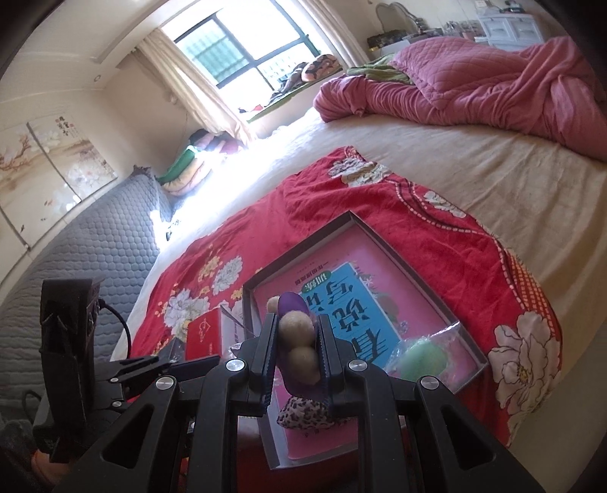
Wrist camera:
Depth estimate for the bear at column 299, row 360, please. (Unit: inches)

Roughly 4.0 inches.

From where this photo was taken, how far away is the spot at pixel column 297, row 265? (Unit: inches)

It's 15.5 inches away.

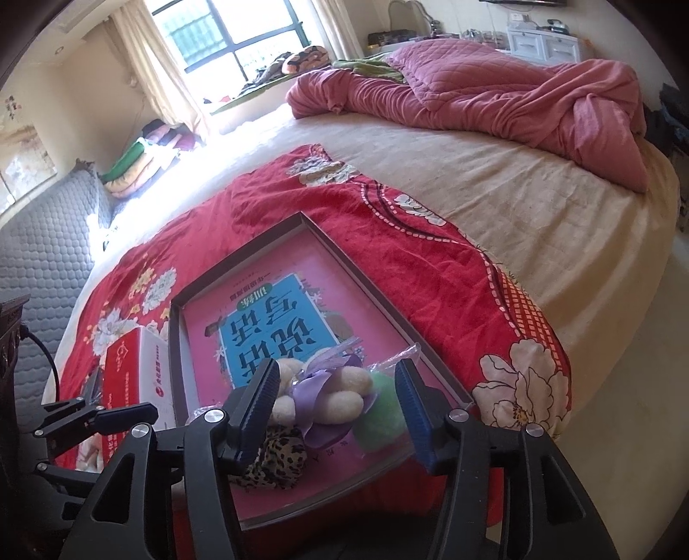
Depth estimate for the purple dress at column 307, row 398, please. (Unit: inches)

Roughly 5.5 inches.

From where this photo was taken, how far away is the spot at pixel column 122, row 191? (Unit: inches)

It's 52.3 inches away.

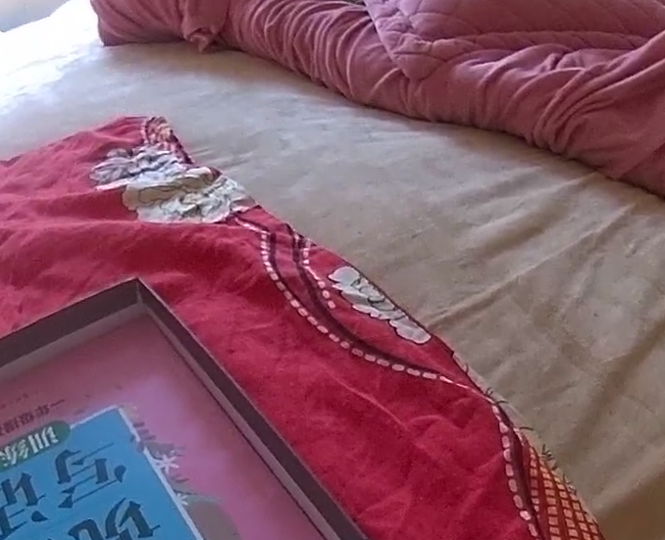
Depth estimate for the cream sheet at column 515, row 228, please. (Unit: inches)

Roughly 18.2 inches.

From where this photo was taken, how far away is the spot at pixel column 415, row 211? (Unit: inches)

It's 19.2 inches away.

